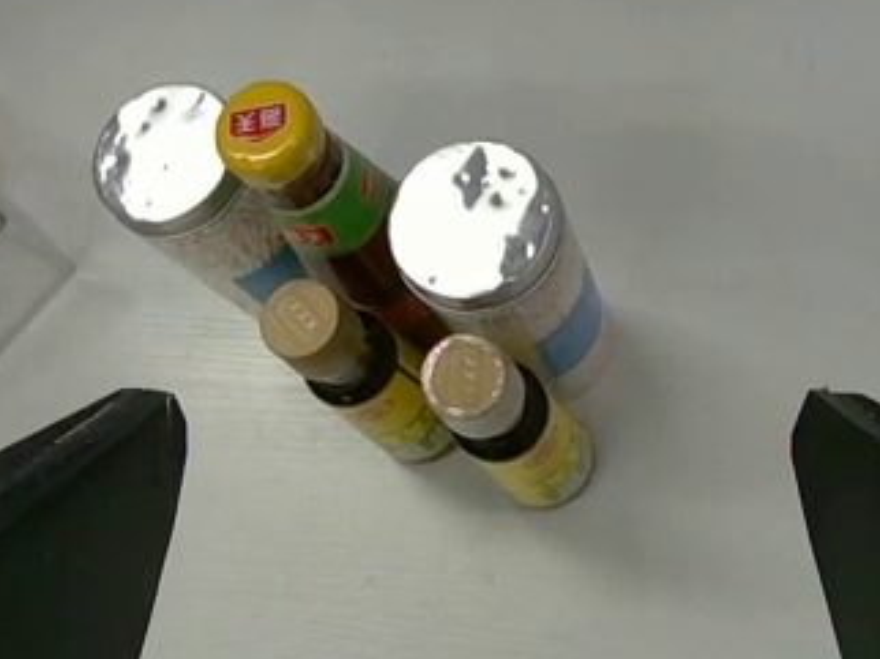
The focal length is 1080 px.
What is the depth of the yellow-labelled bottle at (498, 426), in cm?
36.4
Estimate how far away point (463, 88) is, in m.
0.538
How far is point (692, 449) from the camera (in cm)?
45.2
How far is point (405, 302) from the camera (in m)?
0.400
